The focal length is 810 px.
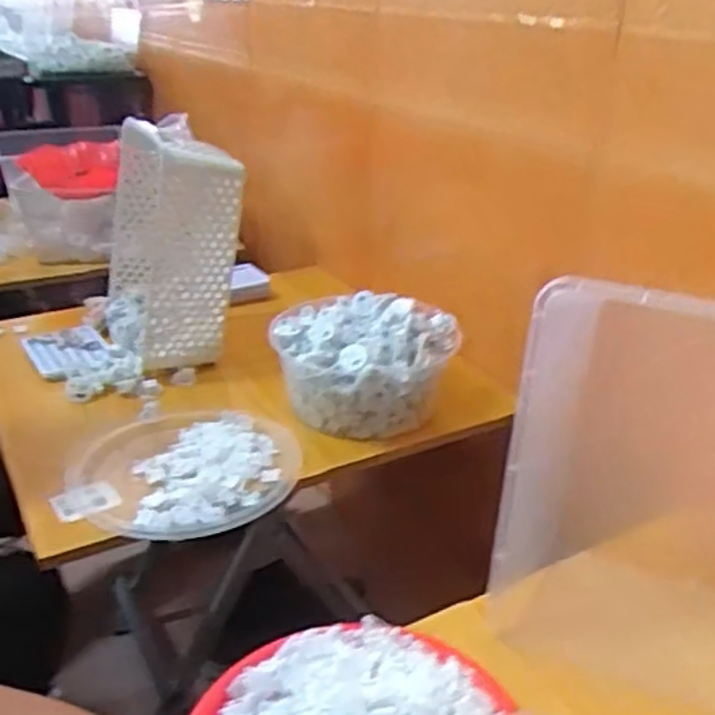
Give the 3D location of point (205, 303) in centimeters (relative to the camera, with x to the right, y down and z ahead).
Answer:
(-19.0, -6.7, 101.4)

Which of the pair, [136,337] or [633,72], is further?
[136,337]

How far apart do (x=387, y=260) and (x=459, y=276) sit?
0.19 meters

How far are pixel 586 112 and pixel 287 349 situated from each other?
47.2 cm

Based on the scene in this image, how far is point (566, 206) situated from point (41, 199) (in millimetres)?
917

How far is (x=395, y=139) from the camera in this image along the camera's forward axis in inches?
54.68

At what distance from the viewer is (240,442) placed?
880 mm

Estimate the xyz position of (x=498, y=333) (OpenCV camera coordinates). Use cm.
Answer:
(27.2, -4.7, 155.4)

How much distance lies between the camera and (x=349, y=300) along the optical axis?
1002 mm

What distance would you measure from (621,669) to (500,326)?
3.173 feet

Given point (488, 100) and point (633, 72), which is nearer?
point (633, 72)

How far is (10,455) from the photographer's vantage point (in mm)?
891

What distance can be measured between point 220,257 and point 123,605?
0.60 meters

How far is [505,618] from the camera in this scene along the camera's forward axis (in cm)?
66.8

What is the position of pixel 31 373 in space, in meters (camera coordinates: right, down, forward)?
(-0.419, 0.021, 1.047)

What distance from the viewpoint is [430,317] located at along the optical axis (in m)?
0.97

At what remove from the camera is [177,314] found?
1011 mm

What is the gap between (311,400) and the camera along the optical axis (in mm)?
907

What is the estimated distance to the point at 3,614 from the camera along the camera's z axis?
2.583 feet

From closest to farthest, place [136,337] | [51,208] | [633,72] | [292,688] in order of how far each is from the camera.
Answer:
[292,688]
[633,72]
[136,337]
[51,208]

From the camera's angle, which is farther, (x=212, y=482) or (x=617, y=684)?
(x=212, y=482)

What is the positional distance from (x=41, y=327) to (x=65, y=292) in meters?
0.23

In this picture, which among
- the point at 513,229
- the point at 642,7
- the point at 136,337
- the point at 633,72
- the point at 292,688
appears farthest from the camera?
the point at 513,229
